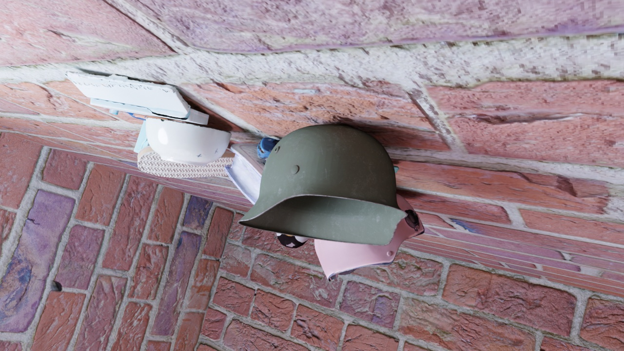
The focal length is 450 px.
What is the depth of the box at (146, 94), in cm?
73.5
